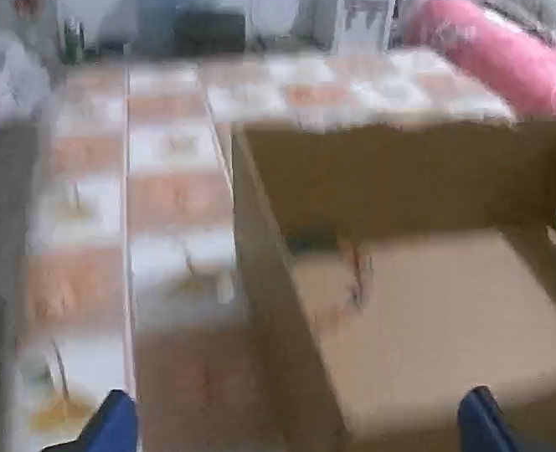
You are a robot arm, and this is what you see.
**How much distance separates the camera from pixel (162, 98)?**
61.7 centimetres

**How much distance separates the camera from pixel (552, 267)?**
39.2 centimetres

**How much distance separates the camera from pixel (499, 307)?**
35.4 centimetres

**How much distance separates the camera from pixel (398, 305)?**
35.3 centimetres

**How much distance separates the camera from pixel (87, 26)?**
197.5 centimetres

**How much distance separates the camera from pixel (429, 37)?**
93.9 centimetres

